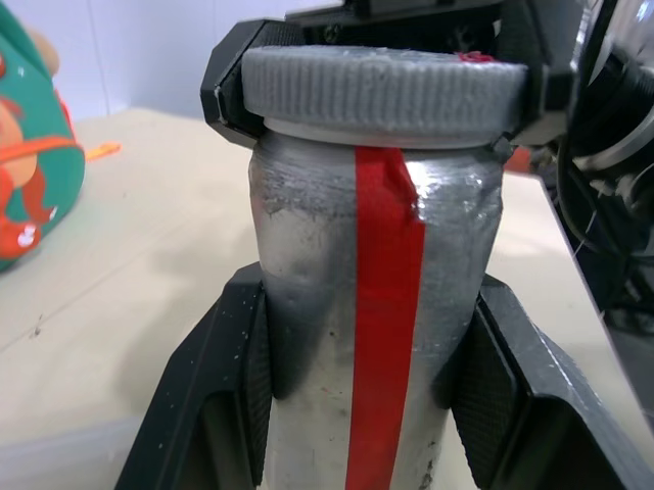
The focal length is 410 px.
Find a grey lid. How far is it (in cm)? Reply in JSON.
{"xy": [366, 91], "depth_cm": 5.5}
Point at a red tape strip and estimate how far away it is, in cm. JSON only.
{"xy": [389, 234], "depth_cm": 5.9}
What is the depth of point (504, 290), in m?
0.08
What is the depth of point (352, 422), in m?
0.07
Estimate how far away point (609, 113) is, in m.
0.22
